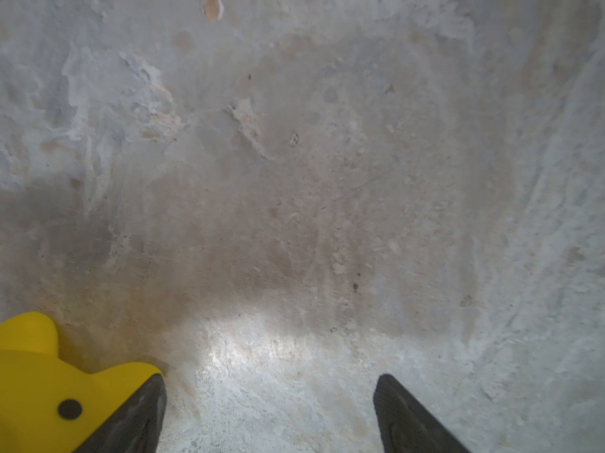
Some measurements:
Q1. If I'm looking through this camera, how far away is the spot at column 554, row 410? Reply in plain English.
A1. The camera is 12.8cm from the spot at column 554, row 410.

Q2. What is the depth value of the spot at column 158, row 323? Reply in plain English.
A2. Its depth is about 11.3cm.

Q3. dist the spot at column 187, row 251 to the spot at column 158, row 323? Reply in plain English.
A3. Just about 3.7cm.

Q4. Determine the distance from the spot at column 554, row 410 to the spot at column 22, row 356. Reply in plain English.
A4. About 23.1cm apart.

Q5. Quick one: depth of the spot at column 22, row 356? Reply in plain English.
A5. Around 8.6cm.

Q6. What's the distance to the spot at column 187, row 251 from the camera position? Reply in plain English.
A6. Somewhere near 10.9cm.

